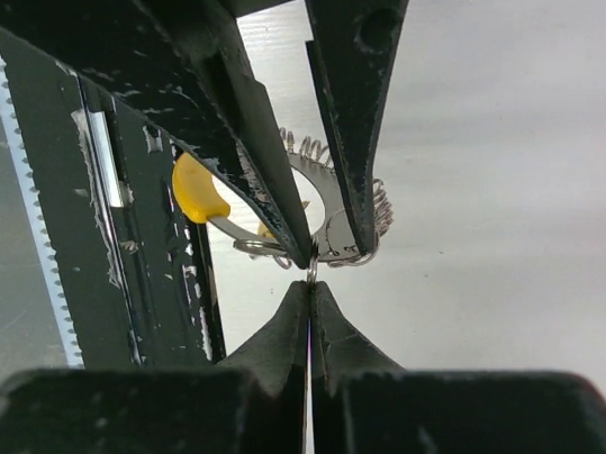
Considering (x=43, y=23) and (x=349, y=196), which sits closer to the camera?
(x=43, y=23)

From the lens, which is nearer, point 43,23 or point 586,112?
point 43,23

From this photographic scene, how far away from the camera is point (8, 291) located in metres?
0.36

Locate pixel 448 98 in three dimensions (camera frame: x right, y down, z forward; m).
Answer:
(0.096, -0.085, 0.288)

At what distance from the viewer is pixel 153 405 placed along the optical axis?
0.108 feet

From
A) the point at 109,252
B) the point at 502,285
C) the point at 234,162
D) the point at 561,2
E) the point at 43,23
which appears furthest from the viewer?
the point at 109,252

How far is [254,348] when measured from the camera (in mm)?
88

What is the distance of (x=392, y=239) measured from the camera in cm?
31.7

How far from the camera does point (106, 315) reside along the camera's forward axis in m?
0.36

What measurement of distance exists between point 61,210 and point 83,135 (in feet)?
0.20

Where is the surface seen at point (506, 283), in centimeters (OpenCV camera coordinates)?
(14.9, 4.2, 31.5)

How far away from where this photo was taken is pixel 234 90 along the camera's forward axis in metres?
0.10

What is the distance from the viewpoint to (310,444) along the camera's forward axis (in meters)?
0.06

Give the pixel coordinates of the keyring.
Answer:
(329, 225)

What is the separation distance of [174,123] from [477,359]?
317mm

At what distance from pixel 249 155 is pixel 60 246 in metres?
0.31

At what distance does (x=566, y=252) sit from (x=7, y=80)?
41.5 centimetres

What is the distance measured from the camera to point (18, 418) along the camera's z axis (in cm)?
3.3
